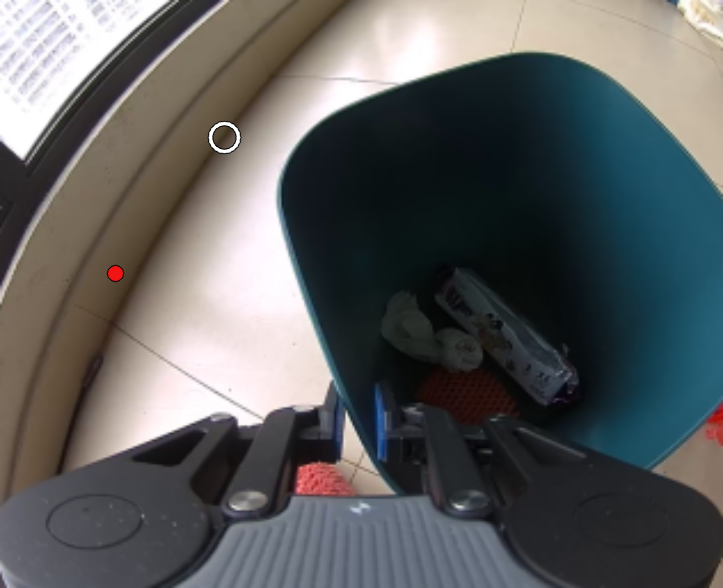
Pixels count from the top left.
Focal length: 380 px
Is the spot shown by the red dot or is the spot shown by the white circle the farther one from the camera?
the spot shown by the white circle
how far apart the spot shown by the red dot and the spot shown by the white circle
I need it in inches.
13.1 inches
